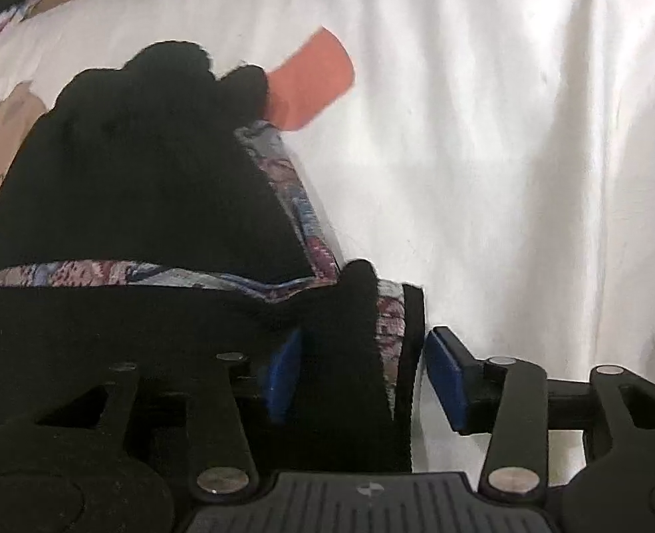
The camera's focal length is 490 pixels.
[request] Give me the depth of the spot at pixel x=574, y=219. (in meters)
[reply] 0.150 m
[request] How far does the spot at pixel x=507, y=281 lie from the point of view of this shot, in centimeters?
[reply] 16.1 cm
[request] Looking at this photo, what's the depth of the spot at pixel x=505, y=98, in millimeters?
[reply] 180 mm
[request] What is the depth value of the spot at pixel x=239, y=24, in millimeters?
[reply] 279 mm
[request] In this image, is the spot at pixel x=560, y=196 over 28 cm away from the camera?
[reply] no
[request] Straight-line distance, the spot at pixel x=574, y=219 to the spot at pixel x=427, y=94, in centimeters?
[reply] 8.7 cm
